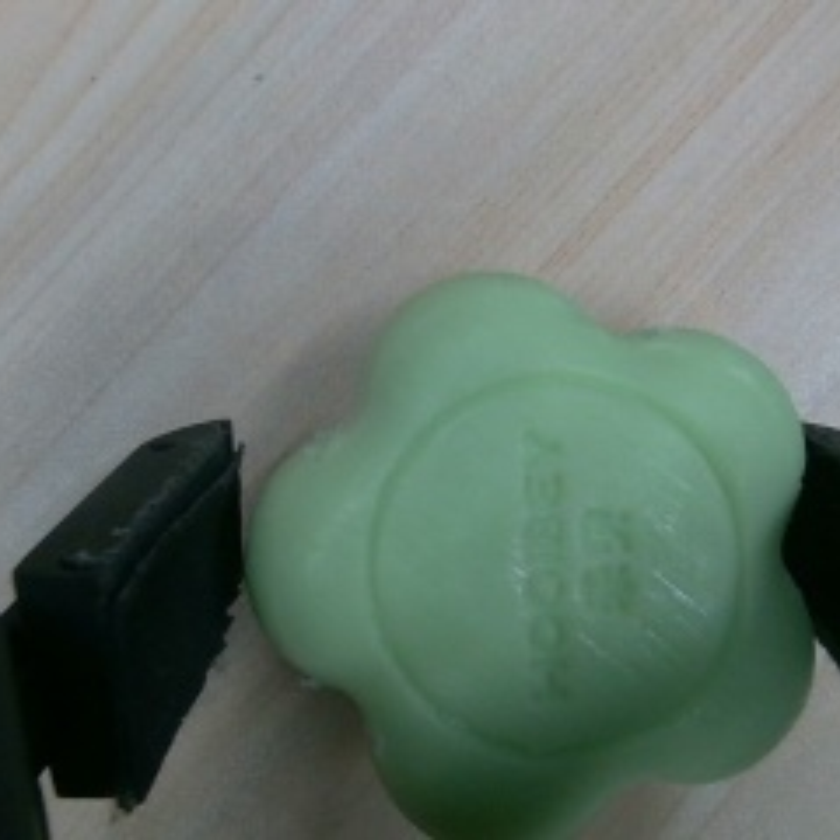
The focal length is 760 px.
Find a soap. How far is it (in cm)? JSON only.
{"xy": [516, 575], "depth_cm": 7.2}
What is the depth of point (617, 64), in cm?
11.9
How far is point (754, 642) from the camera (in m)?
0.076
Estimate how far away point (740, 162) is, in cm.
11.8
